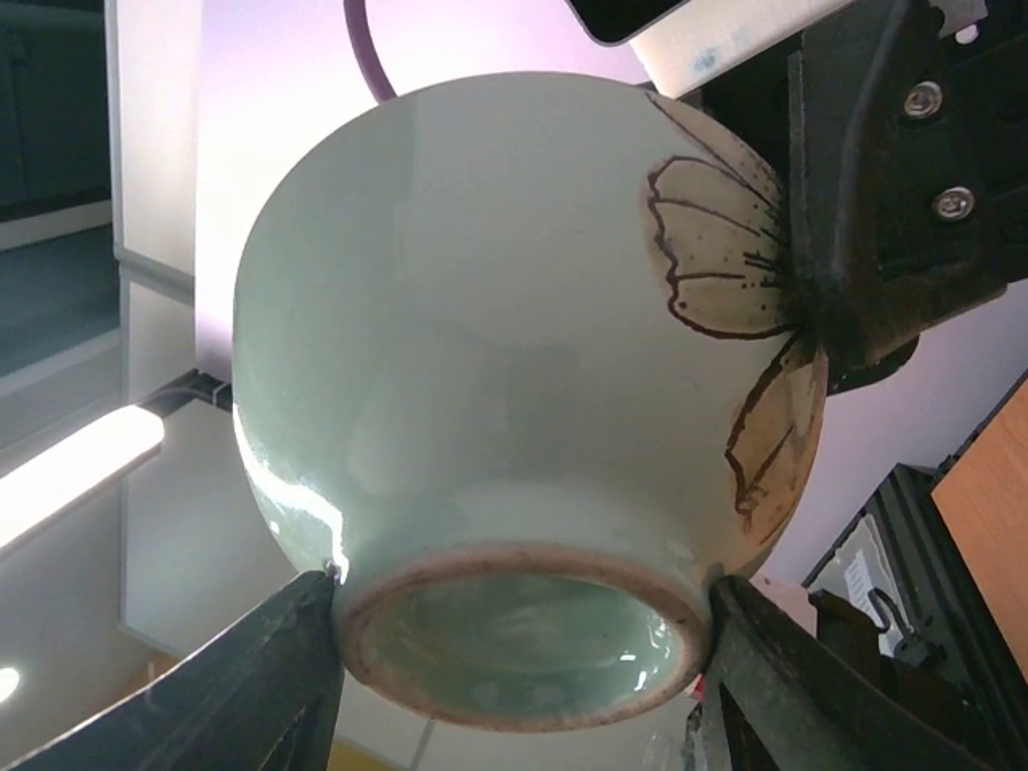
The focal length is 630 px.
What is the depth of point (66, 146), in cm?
203.5
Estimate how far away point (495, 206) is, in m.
0.084
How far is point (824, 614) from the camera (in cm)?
45.1
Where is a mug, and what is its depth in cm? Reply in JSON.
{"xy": [530, 370], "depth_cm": 7.8}
